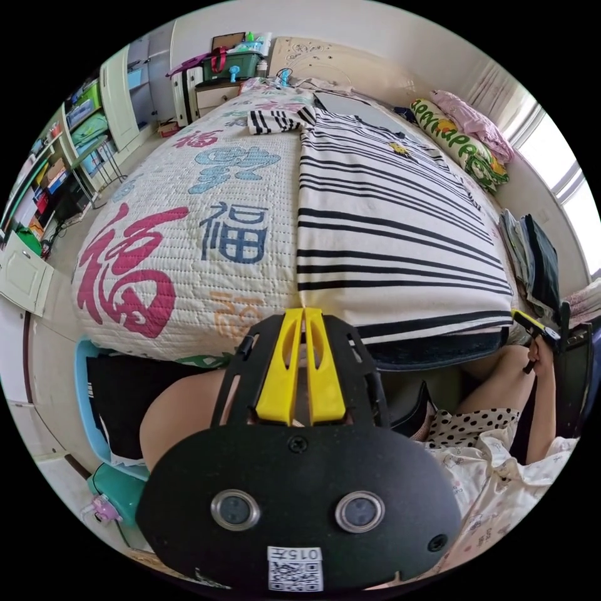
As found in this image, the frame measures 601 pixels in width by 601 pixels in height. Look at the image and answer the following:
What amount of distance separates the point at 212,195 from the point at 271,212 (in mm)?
105

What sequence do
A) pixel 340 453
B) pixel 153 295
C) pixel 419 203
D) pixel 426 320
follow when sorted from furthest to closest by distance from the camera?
pixel 419 203 → pixel 426 320 → pixel 153 295 → pixel 340 453

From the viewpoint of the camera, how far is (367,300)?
205 millimetres

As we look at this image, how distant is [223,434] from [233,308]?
16.7 cm

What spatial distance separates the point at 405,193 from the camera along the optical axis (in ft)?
0.955

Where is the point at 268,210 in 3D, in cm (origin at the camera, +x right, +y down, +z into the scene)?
(-4.9, -13.8, 22.5)

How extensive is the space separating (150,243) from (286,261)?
19.1 centimetres

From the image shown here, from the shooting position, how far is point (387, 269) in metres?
0.219

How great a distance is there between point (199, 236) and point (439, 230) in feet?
1.402

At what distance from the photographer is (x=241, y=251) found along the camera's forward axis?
19.7 cm

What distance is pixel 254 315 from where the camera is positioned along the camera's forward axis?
20.5 centimetres

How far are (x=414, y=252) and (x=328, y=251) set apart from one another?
0.148 m

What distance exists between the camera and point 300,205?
0.764 ft

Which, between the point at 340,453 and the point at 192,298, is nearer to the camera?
the point at 340,453

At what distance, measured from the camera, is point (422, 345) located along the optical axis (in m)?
0.227

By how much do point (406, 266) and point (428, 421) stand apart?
1.661 ft

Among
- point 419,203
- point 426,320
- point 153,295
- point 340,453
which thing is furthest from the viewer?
point 419,203

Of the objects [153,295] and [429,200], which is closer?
[153,295]

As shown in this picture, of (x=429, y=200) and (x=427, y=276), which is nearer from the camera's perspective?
(x=427, y=276)

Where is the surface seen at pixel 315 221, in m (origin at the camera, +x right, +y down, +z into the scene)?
(0.016, -0.117, 0.226)

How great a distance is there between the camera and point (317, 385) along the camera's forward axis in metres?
0.071

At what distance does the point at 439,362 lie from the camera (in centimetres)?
23.1

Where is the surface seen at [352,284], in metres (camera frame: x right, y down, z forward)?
(0.059, -0.027, 0.206)
